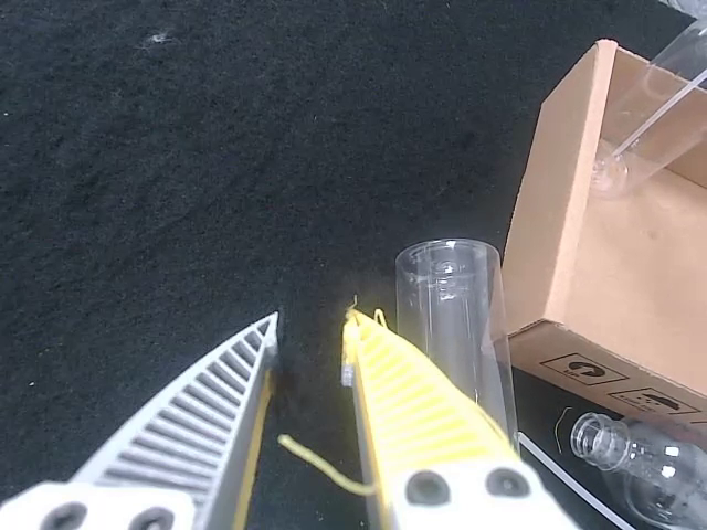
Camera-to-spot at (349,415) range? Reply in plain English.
Approximately 0.196 m.
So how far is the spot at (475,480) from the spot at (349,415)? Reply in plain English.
Somewhere around 0.122 m.
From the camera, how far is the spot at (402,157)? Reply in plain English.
The spot at (402,157) sits about 0.250 m away.
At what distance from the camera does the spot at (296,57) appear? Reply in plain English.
Somewhere near 0.261 m.
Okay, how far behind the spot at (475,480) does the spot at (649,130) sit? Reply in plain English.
Approximately 0.166 m.
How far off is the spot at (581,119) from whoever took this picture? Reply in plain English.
Its depth is about 0.228 m.
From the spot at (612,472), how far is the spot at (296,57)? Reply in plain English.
Approximately 0.235 m.
